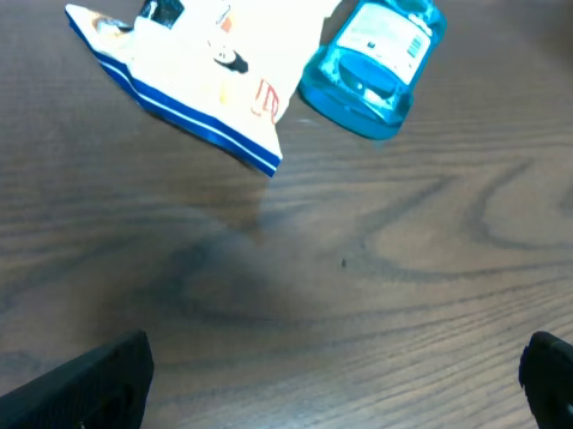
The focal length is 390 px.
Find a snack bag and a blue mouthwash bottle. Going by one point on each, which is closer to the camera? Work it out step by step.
Snack bag: at (207, 59), depth ≈ 20.4 cm
Blue mouthwash bottle: at (362, 72), depth ≈ 26.0 cm
Comparison: 20.4 < 26.0
Answer: snack bag
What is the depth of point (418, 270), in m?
0.252
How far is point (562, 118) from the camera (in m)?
0.356
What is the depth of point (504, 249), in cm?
27.9
